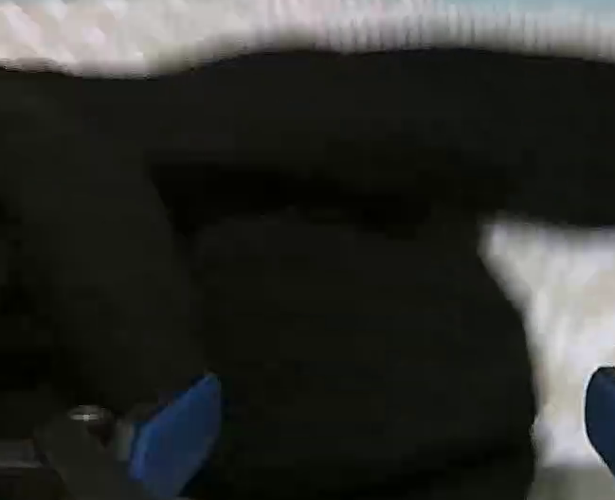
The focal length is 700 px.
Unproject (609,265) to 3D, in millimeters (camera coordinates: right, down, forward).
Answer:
(92, 6, 202)

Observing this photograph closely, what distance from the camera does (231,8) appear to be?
0.330 meters

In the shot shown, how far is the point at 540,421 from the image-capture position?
16.8cm

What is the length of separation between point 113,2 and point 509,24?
0.207 meters

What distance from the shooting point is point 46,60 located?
0.316m

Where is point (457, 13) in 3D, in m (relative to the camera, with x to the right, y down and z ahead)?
(0.071, -0.115, 0.325)

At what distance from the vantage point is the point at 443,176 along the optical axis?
22.2 centimetres

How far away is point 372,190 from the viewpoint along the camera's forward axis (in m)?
0.219

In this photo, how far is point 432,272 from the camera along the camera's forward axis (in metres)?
0.201

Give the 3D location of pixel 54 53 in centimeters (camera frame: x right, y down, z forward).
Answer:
(-12.5, -9.3, 32.0)

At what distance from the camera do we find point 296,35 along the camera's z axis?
1.006ft

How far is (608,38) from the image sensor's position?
1.010 ft

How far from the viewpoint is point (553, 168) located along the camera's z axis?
0.736 feet
